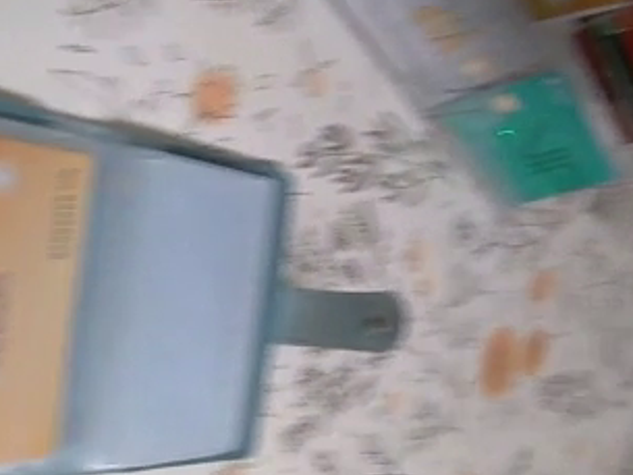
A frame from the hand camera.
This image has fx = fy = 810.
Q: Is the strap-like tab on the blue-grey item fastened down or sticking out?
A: It is sticking out, unfastened.
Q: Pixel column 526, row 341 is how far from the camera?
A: It's about 456 millimetres away.
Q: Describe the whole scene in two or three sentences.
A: A blue-grey case or folder with a rounded tab lies on a pale surface patterned with grey and orange floral shapes, and an orange panel shows at its left side. In the upper right are a shiny teal-green square item with dark print, something pale and translucent, and a partly visible dark red object. The image is rather blurry.
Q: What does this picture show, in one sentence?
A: It shows a blurry view of a blue-grey case or folder with a tab and a few other items, including a teal-green square one, on a floral-patterned surface.
